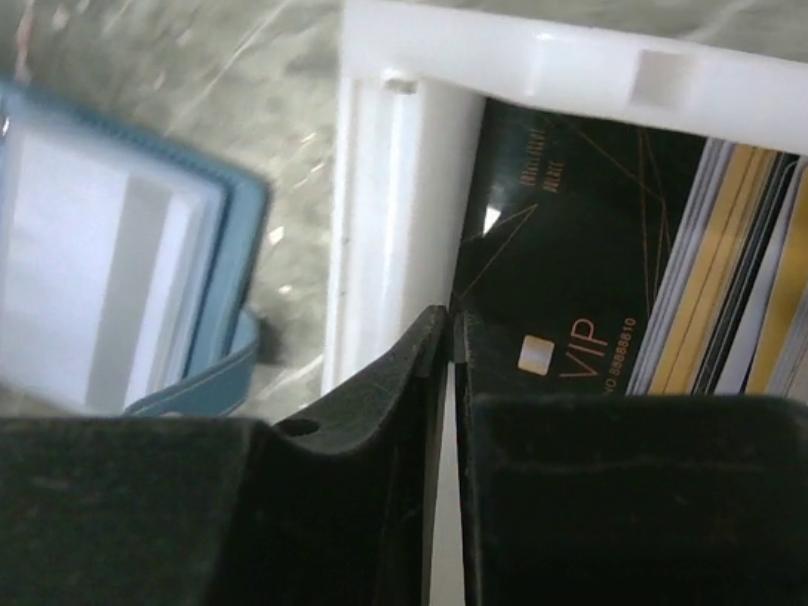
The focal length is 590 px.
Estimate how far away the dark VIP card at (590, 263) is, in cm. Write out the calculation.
Real size ≈ 5.1 cm
Opposite edges: (463, 240), (661, 276)
Size in pixels = √((661 − 463)² + (276 − 240)²) = 201 px
Distance = focal length × real size ÷ size in pixels = 590 × 5.1 ÷ 201 = 15.0 cm
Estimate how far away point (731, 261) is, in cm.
14.3
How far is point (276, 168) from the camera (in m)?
0.165
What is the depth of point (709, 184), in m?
0.139
